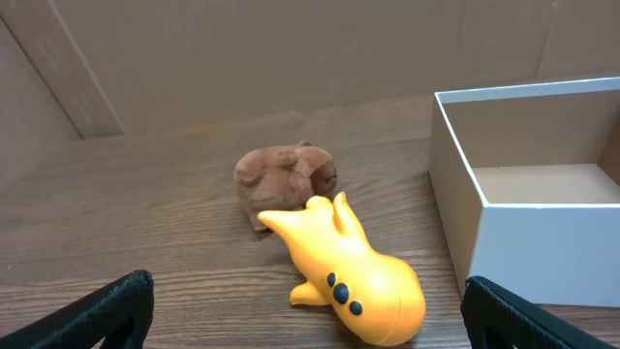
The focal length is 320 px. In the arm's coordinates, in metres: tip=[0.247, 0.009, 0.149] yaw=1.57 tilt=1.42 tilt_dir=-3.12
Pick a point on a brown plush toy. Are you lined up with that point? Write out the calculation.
Brown plush toy: pixel (285, 174)
Going straight down, the gripper lands: below the image
Gap right in the image ≈ -0.041 m
Gap up in the image ≈ 0.210 m
Image right, in the arm's axes = (cos(yaw), sin(yaw)) = (cos(1.57), sin(1.57)) = (0.001, 1.000)
Image up, in the arm's axes = (-sin(yaw), cos(yaw)) = (-1.000, 0.001)
Move = gap right × image right + gap up × image up = -0.041 × (0.001, 1.000) + 0.210 × (-1.000, 0.001) = (-0.210, -0.041) m
Target = tip + move = (0.247, 0.009) + (-0.210, -0.041) = (0.037, -0.032) m
Length of the move = √((-0.210)² + (-0.041)²) = 0.214 m
Lined up (within 0.02 m)? 0.214 ≥ 0.02, so no
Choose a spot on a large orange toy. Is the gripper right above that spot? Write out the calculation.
Large orange toy: pixel (362, 281)
Going straight down, the gripper lands: below the image
Gap right in the image ≈ 0.021 m
Gap up in the image ≈ 0.070 m
Image right, in the arm's axes = (cos(yaw), sin(yaw)) = (cos(1.57), sin(1.57)) = (0.001, 1.000)
Image up, in the arm's axes = (-sin(yaw), cos(yaw)) = (-1.000, 0.001)
Move = gap right × image right + gap up × image up = 0.021 × (0.001, 1.000) + 0.070 × (-1.000, 0.001) = (-0.070, 0.021) m
Target = tip + move = (0.247, 0.009) + (-0.070, 0.021) = (0.177, 0.030) m
Length of the move = √((-0.070)² + 0.021²) = 0.073 m
Lined up (within 0.02 m)? 0.073 ≥ 0.02, so no
